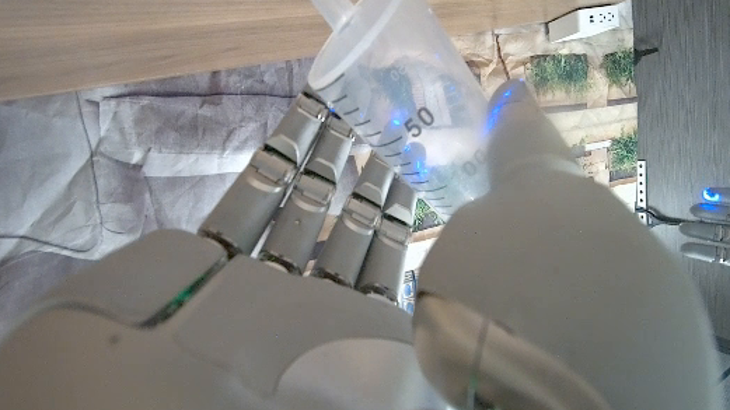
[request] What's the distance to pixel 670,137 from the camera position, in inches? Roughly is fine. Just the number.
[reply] 63
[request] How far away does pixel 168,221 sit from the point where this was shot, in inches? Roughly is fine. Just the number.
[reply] 19
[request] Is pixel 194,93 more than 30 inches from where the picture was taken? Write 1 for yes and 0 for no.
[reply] 0
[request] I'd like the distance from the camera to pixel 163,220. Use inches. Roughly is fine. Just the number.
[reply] 18
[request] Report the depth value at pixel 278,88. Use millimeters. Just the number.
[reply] 533
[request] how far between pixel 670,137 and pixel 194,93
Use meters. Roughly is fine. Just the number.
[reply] 2.09
